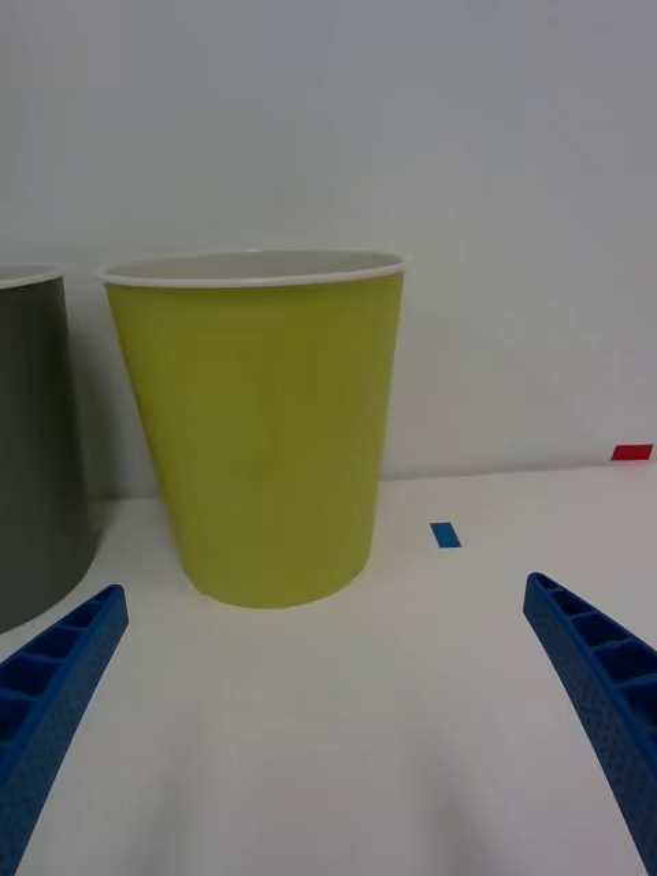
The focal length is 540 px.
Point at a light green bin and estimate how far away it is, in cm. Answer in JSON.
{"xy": [260, 424], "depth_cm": 31.6}
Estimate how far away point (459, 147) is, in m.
0.424
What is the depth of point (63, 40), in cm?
36.8
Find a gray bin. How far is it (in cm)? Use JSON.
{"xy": [34, 438], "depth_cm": 33.9}
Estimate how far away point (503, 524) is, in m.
0.472
